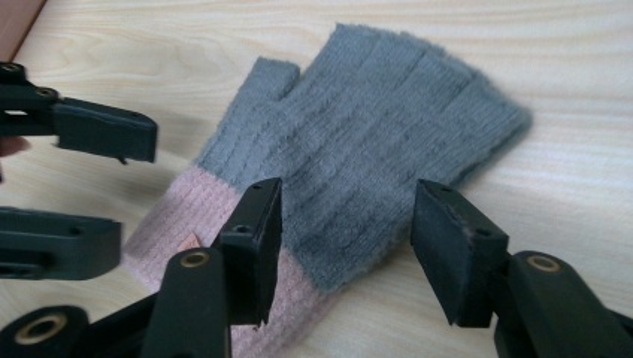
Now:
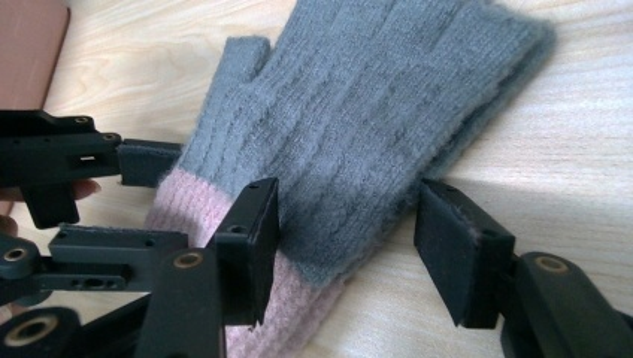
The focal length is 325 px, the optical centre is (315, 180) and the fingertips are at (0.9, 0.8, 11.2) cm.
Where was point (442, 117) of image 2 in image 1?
[446, 167]
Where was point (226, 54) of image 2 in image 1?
[255, 71]
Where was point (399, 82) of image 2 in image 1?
[413, 132]
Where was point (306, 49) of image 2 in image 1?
[334, 86]
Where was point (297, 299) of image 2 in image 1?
[306, 301]
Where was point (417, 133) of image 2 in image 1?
[424, 176]
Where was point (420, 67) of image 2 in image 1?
[431, 124]
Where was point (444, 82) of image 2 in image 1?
[449, 140]
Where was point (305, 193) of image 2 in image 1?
[319, 207]
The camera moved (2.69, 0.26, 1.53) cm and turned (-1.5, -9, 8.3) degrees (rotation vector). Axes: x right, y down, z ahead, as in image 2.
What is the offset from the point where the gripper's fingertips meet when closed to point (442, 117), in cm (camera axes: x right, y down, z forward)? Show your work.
Match in image 1: (446, 167)
Lens distortion: small
With the camera's turn undone = (446, 167) rotated by (1.5, 9, -8.3) degrees = (506, 133)
Parallax in x = 506 - 442 = 64 px
Pixels from centre = 506 - 315 = 191 px
Depth = (focal length * move right - pixels from centre * move ahead) / parallax = (325 * 2.69 - 191 * 1.53) / 64 = (874.25 - 292.23) / 64 = 582.02 / 64 = 9.1 cm
Right of the camera = (x - centre x) * depth / focal length = (442 - 315) * 9.1 / 325 = 3.6 cm
Down from the camera = (y - centre y) * depth / focal length = (117 - 180) * 9.1 / 325 = -1.8 cm
Offset = (right, down, depth) - fingertips = (3.6, -1.8, 9.1) - (0.9, 0.8, 11.2) = (2.7, -2.6, -2.1) cm
Between the fingers? no
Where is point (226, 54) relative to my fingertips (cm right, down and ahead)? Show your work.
Match in image 1: (255, 71)
Lens distortion: small
With the camera's turn undone = (255, 71) rotated by (1.5, 9, -8.3) degrees = (291, 70)
Parallax in x = 291 - 226 = 65 px
Pixels from centre = 291 - 315 = -24 px
Depth = (focal length * move right - pixels from centre * move ahead) / parallax = (325 * 2.69 - (-24) * 1.53) / 65 = (874.25 - (-36.72)) / 65 = 910.97 / 65 = 14.0 cm
Right of the camera = (x - centre x) * depth / focal length = (226 - 315) * 14.0 / 325 = -3.8 cm
Down from the camera = (y - centre y) * depth / focal length = (54 - 180) * 14.0 / 325 = -5.4 cm
Offset = (right, down, depth) - fingertips = (-3.8, -5.4, 14.0) - (0.9, 0.8, 11.2) = (-4.7, -6.2, 2.8) cm
Between the fingers? no
